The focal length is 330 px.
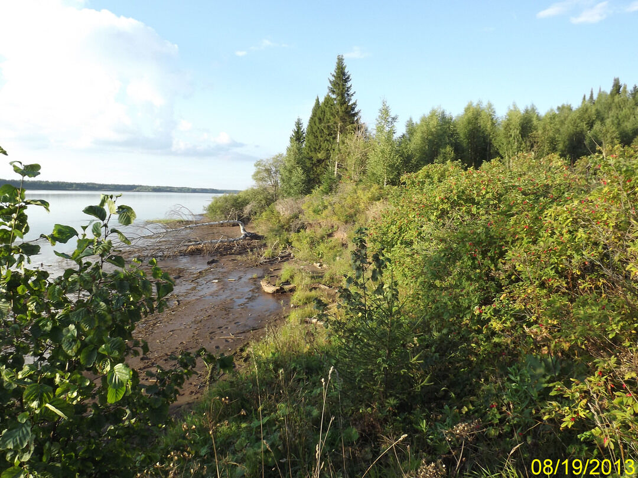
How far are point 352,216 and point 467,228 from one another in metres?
11.4

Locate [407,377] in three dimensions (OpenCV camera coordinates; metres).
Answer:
(1.00, 1.56, 3.68)

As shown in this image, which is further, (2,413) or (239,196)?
(239,196)

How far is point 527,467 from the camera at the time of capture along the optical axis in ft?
8.73

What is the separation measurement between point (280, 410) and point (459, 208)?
215 inches

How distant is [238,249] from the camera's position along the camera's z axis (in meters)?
18.9

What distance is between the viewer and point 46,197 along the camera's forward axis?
42.7 m

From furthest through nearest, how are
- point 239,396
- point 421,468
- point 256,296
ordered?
point 256,296
point 239,396
point 421,468

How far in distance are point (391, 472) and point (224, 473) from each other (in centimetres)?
155

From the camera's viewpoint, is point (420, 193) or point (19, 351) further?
point (420, 193)

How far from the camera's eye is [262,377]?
4.93m

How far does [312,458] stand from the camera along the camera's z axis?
9.78 feet

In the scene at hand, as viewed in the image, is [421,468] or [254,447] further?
[254,447]

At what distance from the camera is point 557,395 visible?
311cm

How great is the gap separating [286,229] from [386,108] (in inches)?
462

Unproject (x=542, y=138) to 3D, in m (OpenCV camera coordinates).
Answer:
(18.55, -8.38, 27.23)

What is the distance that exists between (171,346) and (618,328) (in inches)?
304

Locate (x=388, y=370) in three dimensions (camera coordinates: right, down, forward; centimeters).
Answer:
(76, 144, 356)

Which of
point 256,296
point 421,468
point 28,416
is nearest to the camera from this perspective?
point 28,416

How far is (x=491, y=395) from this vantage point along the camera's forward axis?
3.38 metres

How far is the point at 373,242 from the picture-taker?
848cm

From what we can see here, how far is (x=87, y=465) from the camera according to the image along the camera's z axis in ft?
5.72

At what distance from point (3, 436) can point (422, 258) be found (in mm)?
5460
